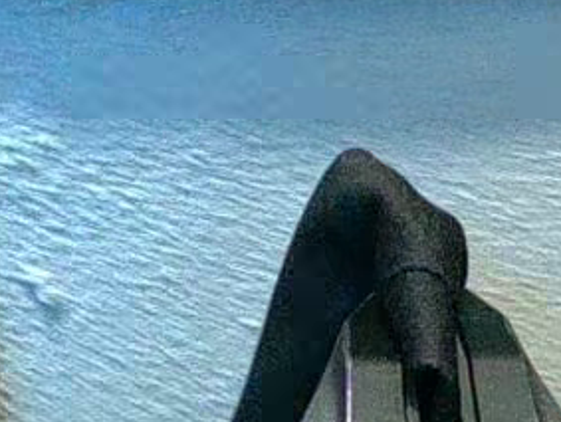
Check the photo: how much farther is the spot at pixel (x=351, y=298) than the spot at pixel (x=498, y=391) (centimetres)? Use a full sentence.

Along the optical axis, the spot at pixel (x=351, y=298) is offset behind the spot at pixel (x=498, y=391) by 4 cm.

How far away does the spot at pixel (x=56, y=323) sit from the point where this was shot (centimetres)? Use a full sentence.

In camera coordinates, the spot at pixel (x=56, y=323) has a depth of 19 cm.

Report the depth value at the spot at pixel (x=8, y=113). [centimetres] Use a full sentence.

In this image, the depth of the spot at pixel (x=8, y=113) is roughly 17 cm.

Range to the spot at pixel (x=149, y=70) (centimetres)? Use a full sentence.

Measured from the camera, the spot at pixel (x=149, y=70) is 19 cm away.

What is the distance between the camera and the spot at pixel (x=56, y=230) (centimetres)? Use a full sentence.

The spot at pixel (x=56, y=230) has a depth from the camera of 19 cm.

